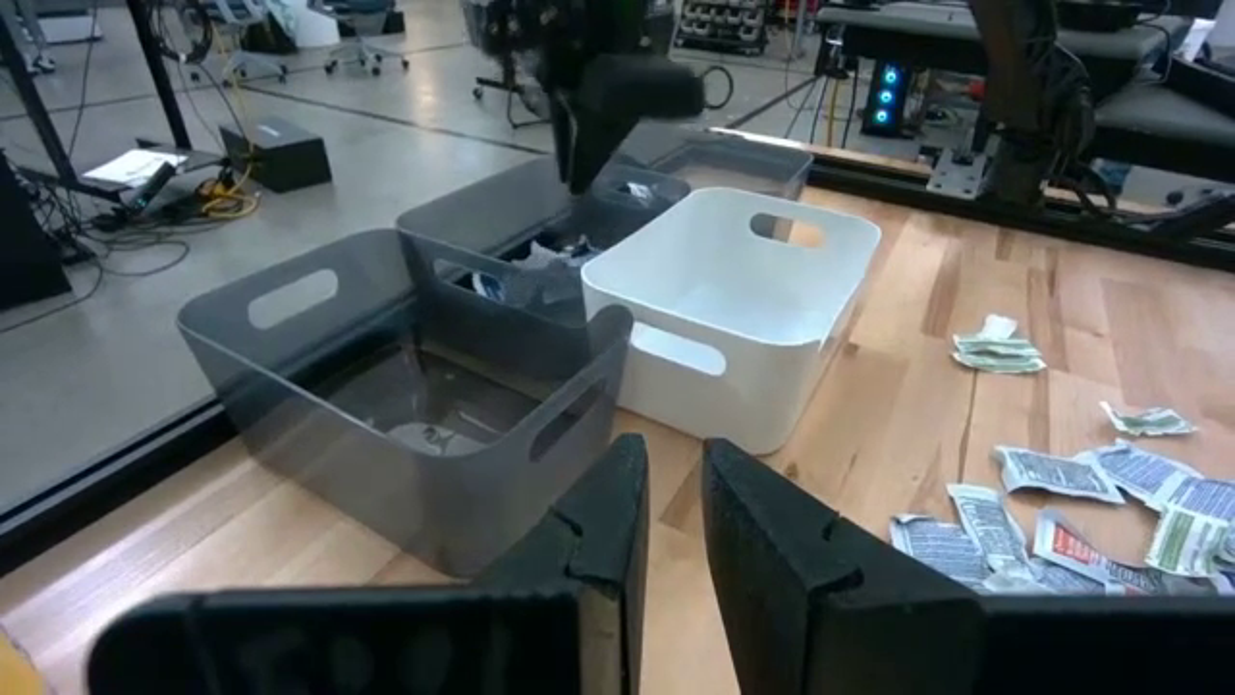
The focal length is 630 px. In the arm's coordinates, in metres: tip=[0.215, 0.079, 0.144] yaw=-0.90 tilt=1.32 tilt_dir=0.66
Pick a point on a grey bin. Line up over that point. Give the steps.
Grey bin: pixel (413, 394)
Going straight down, the gripper lands: below the picture
Offset right in the picture ≈ -0.140 m
Offset up in the picture ≈ 0.237 m
Picture right, in the arm's axes = (cos(yaw), sin(yaw)) = (cos(-0.90), sin(-0.90)) = (0.622, -0.783)
Picture up, in the arm's axes = (-sin(yaw), cos(yaw)) = (0.783, 0.622)
Move = offset right × picture right + offset up × picture up = -0.140 × (0.622, -0.783) + 0.237 × (0.783, 0.622) = (0.098, 0.257) m
Target = tip + move = (0.215, 0.079) + (0.098, 0.257) = (0.313, 0.336) m
Length of the move = √(0.098² + 0.257²) = 0.275 m
Lined up before the move (within 0.02 m)? 0.275 ≥ 0.02, so no
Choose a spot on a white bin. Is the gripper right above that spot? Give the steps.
White bin: pixel (740, 298)
Going straight down, the gripper lands: below the picture
Offset right in the picture ≈ 0.089 m
Offset up in the picture ≈ 0.366 m
Picture right, in the arm's axes = (cos(yaw), sin(yaw)) = (cos(-0.90), sin(-0.90)) = (0.622, -0.783)
Picture up, in the arm's axes = (-sin(yaw), cos(yaw)) = (0.783, 0.622)
Move = offset right × picture right + offset up × picture up = 0.089 × (0.622, -0.783) + 0.366 × (0.783, 0.622) = (0.342, 0.158) m
Target = tip + move = (0.215, 0.079) + (0.342, 0.158) = (0.557, 0.237) m
Length of the move = √(0.342² + 0.158²) = 0.377 m
Lined up (within 0.02 m)? 0.377 ≥ 0.02, so no
